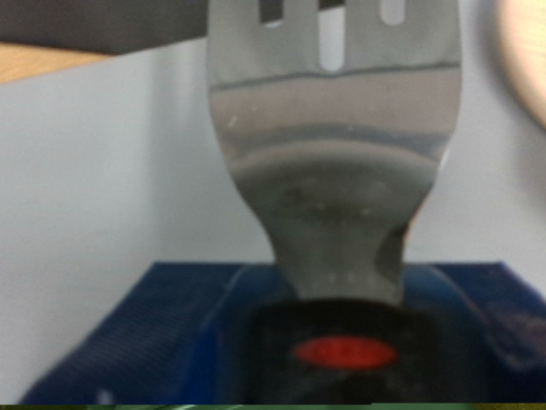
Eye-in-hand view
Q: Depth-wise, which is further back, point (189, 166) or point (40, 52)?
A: point (40, 52)
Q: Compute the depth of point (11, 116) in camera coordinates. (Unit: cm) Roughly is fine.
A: 17 cm
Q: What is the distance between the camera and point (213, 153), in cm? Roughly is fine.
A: 16 cm
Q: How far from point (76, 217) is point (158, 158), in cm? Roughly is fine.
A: 3 cm
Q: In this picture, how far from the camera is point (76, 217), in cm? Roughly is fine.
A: 16 cm
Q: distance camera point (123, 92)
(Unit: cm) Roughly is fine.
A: 17 cm
